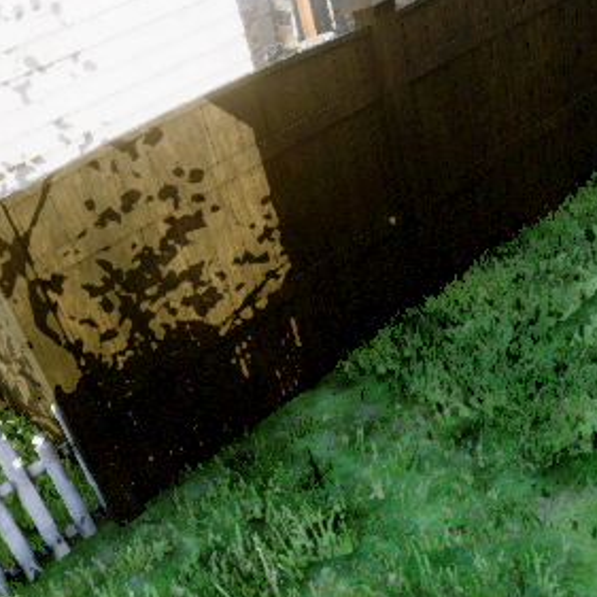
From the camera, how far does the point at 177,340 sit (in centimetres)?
469

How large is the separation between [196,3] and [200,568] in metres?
6.25

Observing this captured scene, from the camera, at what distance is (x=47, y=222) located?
3949 mm

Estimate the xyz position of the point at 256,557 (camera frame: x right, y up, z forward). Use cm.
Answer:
(-25, -150, 380)

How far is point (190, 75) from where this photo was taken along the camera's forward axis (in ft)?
26.0

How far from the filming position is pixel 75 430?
13.7ft

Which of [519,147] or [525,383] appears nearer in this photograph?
[525,383]

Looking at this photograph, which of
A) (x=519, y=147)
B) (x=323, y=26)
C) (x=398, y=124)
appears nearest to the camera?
(x=398, y=124)

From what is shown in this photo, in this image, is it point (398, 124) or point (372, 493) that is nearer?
point (372, 493)

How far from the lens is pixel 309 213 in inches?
209

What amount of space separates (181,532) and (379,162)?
3.23 m

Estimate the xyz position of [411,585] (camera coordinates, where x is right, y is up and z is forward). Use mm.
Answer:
(573, -1521, 3604)

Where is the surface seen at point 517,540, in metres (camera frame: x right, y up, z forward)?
(1.11, -1.29, 3.72)

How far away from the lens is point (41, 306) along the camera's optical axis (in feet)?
12.9

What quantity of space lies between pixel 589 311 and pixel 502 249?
139 cm

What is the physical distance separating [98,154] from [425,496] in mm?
2806

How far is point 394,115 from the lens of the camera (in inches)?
222

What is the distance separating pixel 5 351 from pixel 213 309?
1.85 metres

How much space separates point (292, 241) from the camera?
525 cm

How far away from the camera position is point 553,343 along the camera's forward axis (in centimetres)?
523

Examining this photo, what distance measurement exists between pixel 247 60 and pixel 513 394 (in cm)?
533

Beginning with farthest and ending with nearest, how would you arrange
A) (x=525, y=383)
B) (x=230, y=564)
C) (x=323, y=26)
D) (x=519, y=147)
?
(x=323, y=26) > (x=519, y=147) > (x=525, y=383) > (x=230, y=564)

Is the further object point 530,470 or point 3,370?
point 3,370
